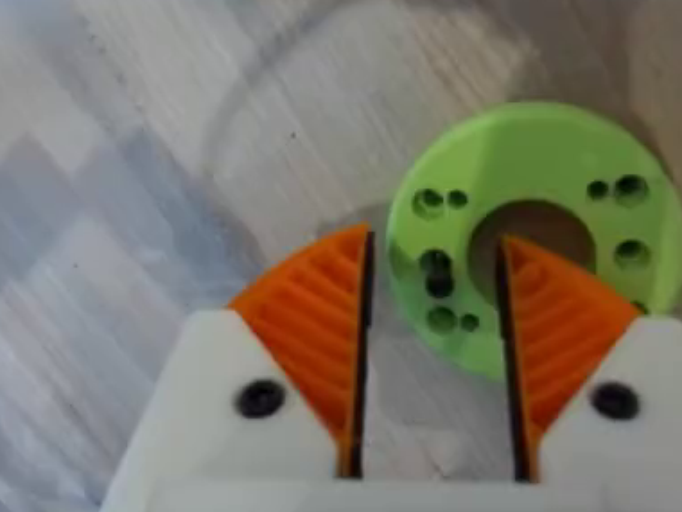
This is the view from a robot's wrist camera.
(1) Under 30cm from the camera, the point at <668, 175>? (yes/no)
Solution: Yes.
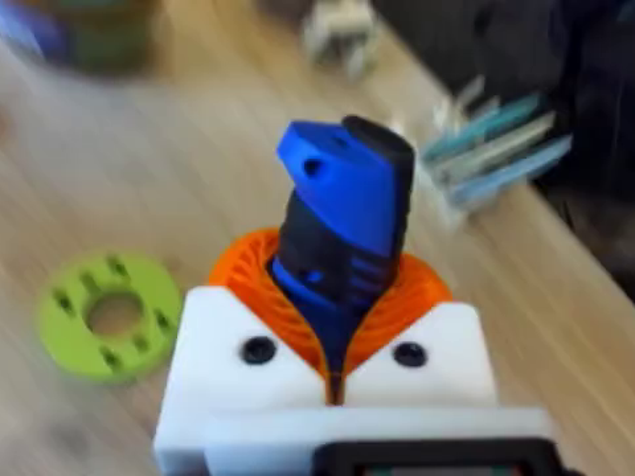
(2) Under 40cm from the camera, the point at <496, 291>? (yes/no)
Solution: No.
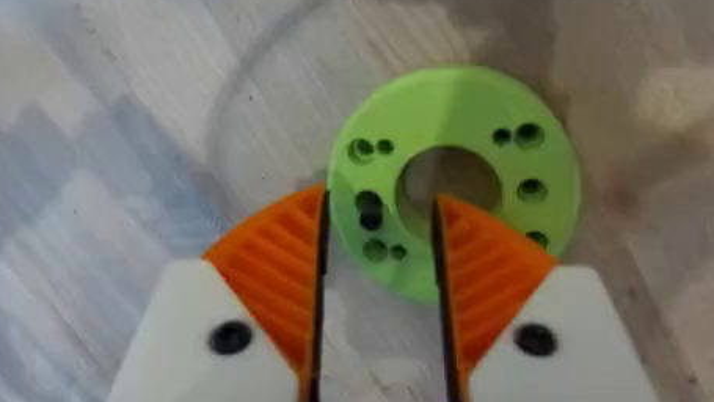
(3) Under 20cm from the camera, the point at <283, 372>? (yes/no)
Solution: Yes.
